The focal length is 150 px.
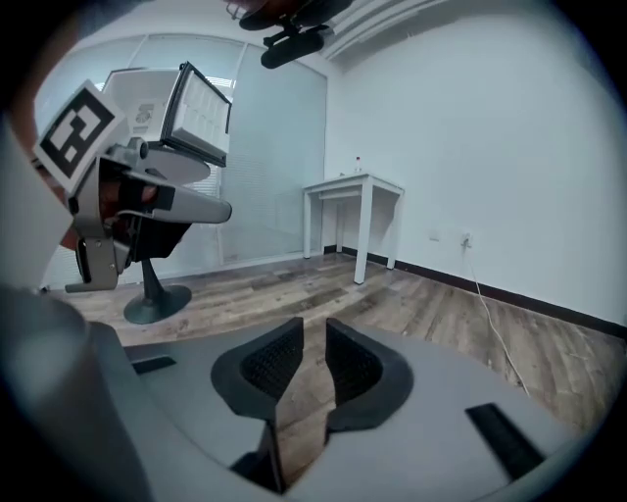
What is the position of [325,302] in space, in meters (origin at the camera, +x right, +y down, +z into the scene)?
(0.054, 0.321, 0.784)

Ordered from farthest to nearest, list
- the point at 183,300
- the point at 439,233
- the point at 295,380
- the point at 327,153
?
the point at 327,153 > the point at 439,233 > the point at 183,300 > the point at 295,380

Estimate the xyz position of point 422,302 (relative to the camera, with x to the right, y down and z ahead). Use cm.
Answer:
(64.8, 35.3, 75.2)

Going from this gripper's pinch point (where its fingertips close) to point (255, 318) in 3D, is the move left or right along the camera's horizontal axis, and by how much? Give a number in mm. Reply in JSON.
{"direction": "left", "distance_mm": 274}

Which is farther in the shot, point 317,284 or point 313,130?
point 313,130

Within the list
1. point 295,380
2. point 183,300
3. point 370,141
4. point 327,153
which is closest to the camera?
point 295,380

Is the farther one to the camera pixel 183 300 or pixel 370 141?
pixel 370 141

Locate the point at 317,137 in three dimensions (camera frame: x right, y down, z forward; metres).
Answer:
(0.021, -1.210, 1.469)

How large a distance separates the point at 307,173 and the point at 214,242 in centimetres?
113.4

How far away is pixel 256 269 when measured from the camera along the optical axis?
1232 millimetres

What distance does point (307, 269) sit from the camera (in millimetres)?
1302

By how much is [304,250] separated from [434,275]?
1278 millimetres

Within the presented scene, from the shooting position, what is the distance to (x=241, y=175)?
1129 millimetres

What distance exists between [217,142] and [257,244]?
908mm

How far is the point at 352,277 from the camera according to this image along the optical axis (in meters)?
1.13

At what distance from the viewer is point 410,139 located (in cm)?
101.6

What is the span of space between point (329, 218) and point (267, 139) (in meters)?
1.08

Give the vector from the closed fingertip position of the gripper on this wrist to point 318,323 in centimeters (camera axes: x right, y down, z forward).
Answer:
(2.0, 29.9, 51.0)

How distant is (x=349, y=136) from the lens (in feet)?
4.96

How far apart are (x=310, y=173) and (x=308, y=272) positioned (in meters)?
1.04

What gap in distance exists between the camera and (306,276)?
1151 mm

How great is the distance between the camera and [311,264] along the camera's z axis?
1443mm

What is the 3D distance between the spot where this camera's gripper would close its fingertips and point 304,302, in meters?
0.72

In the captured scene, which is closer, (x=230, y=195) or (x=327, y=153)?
(x=230, y=195)

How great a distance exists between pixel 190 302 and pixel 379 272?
140.7 centimetres

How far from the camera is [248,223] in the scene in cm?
125.2

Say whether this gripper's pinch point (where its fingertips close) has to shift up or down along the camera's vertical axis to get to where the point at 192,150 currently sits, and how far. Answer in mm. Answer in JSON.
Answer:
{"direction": "up", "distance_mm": 479}
